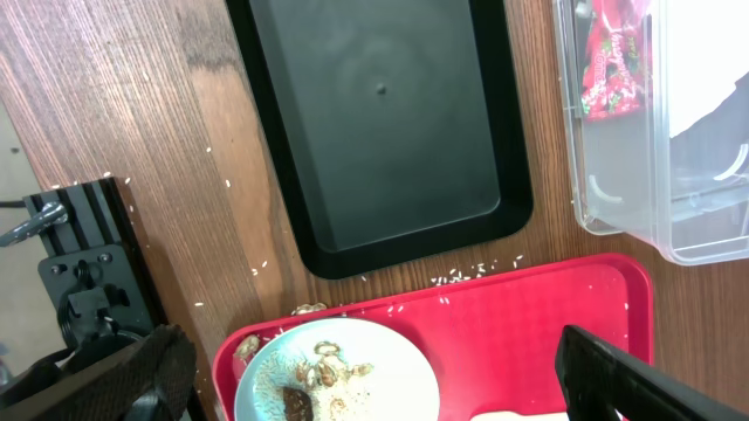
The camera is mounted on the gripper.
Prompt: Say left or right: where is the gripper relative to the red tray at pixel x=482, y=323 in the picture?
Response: Left

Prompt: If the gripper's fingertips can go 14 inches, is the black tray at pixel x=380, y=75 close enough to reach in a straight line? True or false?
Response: True

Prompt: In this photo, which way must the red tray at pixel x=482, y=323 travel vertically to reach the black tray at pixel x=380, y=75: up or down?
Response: Up

